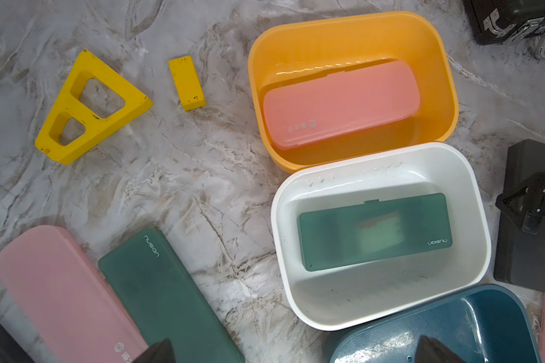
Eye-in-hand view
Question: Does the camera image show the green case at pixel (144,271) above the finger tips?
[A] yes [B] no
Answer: A

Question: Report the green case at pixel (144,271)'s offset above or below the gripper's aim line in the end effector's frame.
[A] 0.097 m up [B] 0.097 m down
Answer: B

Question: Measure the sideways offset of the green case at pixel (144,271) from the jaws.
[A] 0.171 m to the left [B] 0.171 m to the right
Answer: A

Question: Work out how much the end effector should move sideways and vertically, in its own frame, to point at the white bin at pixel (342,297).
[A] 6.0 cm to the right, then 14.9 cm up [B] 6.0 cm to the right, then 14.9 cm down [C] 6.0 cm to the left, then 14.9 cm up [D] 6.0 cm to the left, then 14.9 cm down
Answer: B

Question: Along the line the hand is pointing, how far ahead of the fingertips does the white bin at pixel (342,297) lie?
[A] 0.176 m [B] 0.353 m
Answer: A

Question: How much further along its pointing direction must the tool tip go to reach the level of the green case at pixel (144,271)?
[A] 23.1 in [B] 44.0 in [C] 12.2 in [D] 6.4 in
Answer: D

